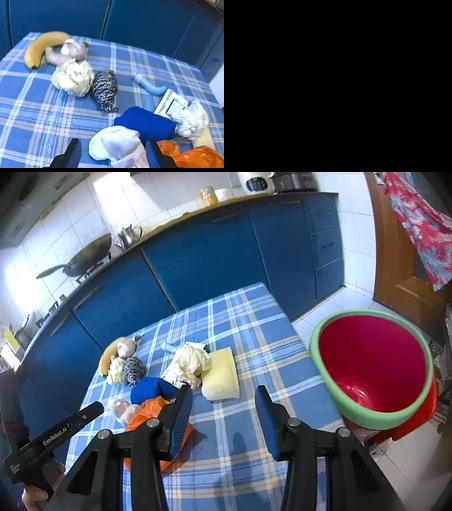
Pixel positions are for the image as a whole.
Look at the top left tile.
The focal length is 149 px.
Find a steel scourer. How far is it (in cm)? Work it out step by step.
Position in the image: (105, 89)
Edge pixels: (104, 69), (104, 111)
Size in the image = 111 - 69 = 42 px
Real size ≈ 6.9 cm
Depth = focal length * real size / size in the image = 149 * 6.9 / 42 = 24.5 cm
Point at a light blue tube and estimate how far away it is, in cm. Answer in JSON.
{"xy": [147, 84], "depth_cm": 28.4}
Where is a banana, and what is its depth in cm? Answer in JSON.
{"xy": [41, 46], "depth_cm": 26.9}
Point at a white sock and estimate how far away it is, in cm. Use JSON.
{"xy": [118, 151], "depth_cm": 14.9}
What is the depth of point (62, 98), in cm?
23.1
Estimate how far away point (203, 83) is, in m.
0.39
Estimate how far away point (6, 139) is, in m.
0.16
